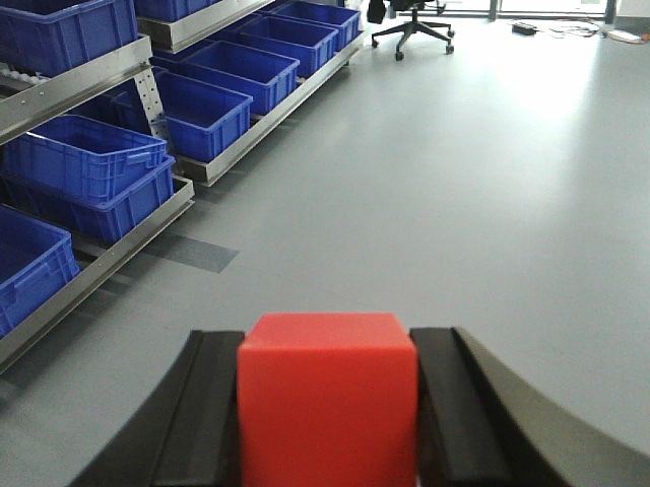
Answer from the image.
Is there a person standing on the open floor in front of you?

No, nobody is standing on the floor.

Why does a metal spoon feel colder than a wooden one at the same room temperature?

Metal conducts heat away from your skin faster than wood does.

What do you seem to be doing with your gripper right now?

Holding a red block

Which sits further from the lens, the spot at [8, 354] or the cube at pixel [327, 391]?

Farther: the spot at [8, 354]

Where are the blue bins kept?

On metal shelves

